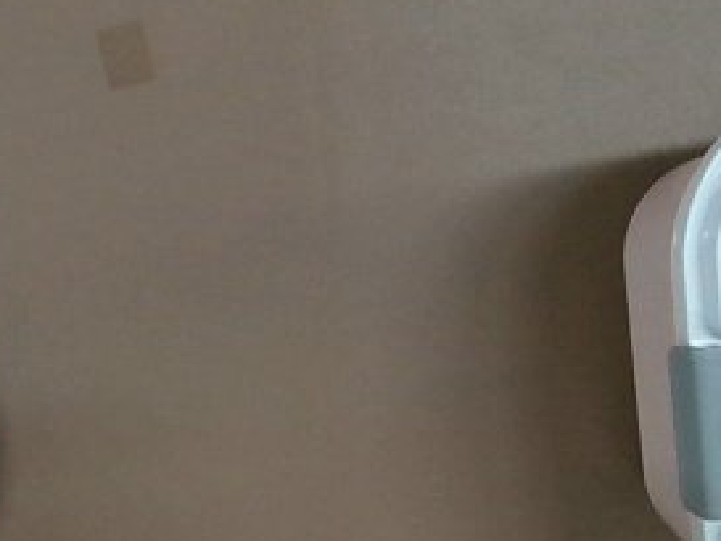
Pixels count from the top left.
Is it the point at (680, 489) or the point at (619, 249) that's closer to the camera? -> point at (680, 489)
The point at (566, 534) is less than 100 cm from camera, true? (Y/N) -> Y
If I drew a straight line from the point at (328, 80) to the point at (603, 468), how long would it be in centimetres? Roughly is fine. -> 24
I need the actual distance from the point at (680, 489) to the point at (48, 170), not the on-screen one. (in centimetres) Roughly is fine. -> 32
